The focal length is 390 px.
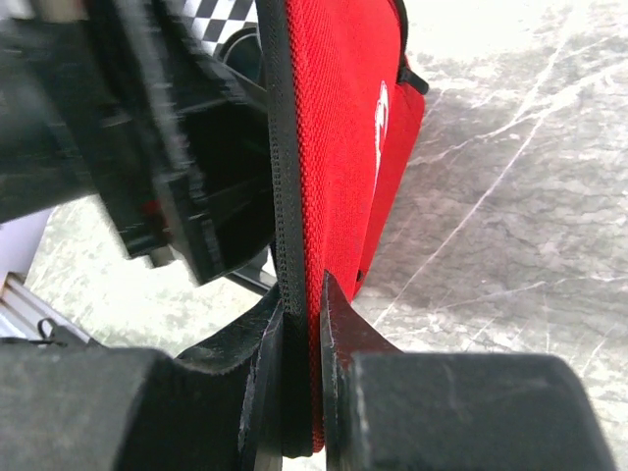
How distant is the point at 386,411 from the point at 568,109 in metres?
0.391

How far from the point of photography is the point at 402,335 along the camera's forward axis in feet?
1.186

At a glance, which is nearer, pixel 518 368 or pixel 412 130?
pixel 518 368

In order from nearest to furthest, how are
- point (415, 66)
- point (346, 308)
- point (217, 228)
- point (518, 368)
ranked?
point (518, 368) < point (346, 308) < point (217, 228) < point (415, 66)

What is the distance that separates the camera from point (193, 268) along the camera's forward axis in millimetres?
133

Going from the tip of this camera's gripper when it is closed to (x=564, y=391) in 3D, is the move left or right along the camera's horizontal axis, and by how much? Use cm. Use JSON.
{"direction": "right", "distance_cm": 2.5}

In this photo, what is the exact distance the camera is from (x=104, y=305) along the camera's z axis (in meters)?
0.566

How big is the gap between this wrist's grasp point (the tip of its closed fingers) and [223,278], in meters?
0.345

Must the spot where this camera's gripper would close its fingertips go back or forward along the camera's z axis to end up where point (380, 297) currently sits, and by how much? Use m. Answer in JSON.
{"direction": "forward", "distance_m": 0.229}

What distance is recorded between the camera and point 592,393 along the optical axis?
0.948 feet

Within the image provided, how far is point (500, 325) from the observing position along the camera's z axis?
1.068 feet

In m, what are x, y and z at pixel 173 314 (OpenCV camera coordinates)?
(-0.193, 0.105, 0.499)

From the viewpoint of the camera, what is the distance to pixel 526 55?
0.361 meters

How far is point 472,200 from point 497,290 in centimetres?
8.5

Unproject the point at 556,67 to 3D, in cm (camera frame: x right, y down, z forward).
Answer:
(21.3, -15.1, 34.6)

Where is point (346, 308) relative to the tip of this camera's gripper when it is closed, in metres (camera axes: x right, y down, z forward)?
(0.012, 0.002, -0.045)

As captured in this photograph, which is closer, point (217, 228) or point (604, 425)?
point (217, 228)

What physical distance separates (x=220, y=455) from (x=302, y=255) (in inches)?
2.51

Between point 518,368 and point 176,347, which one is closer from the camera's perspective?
point 518,368

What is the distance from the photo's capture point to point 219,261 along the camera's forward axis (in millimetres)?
139

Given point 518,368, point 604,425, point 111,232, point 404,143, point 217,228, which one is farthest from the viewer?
point 111,232

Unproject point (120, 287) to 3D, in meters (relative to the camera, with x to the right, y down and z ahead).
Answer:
(-0.293, 0.077, 0.557)

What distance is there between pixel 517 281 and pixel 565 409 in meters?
0.332

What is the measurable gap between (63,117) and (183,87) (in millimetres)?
32

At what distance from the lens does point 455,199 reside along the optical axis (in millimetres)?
364

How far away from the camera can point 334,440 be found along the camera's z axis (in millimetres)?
65

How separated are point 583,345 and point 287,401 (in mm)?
284
